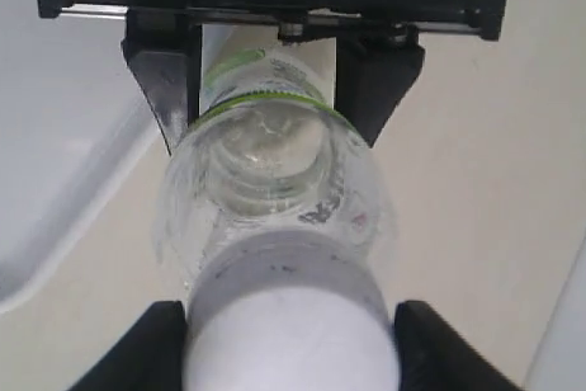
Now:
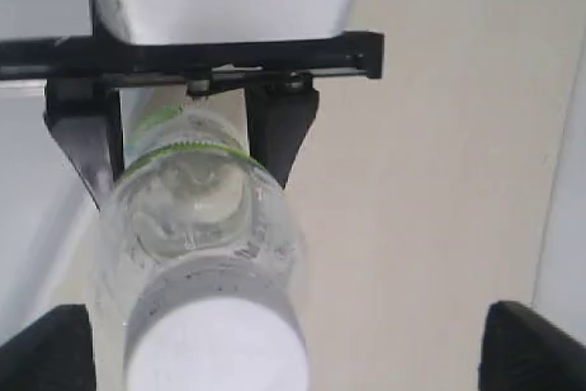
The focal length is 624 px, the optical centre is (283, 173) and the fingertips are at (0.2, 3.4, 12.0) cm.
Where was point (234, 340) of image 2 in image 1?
[315, 342]
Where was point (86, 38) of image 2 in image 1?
out of view
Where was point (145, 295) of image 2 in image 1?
[218, 259]
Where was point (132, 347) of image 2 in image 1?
[201, 322]
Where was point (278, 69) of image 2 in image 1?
[381, 18]
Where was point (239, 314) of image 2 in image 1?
[329, 310]
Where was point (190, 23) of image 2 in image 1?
out of view
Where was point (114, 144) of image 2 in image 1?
[193, 83]
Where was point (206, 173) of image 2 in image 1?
[283, 124]
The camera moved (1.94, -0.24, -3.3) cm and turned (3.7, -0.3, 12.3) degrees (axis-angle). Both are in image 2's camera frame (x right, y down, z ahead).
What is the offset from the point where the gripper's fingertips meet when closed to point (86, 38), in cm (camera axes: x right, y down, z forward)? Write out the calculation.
Match in image 1: out of view, so can't triangulate
Depth by eye ≈ 24.8 cm
Right of the camera = (x - centre x) · depth / focal length = (86 - 283) · 24.8 / 624 = -7.8 cm
Down from the camera = (y - centre y) · depth / focal length = (38 - 173) · 24.8 / 624 = -5.4 cm
Offset = (right, down, depth) - fingertips = (-7.8, -5.4, 24.8) - (0.2, 3.4, 12.0) = (-8.0, -8.8, 12.8) cm
Between the fingers? no
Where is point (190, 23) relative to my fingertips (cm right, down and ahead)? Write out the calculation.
Match in image 1: out of view, so can't triangulate
Depth by eye ≈ 17.9 cm
Right of the camera = (x - centre x) · depth / focal length = (190 - 283) · 17.9 / 624 = -2.7 cm
Down from the camera = (y - centre y) · depth / focal length = (23 - 173) · 17.9 / 624 = -4.3 cm
Offset = (right, down, depth) - fingertips = (-2.7, -4.3, 17.9) - (0.2, 3.4, 12.0) = (-2.9, -7.7, 5.9) cm
Between the fingers? no
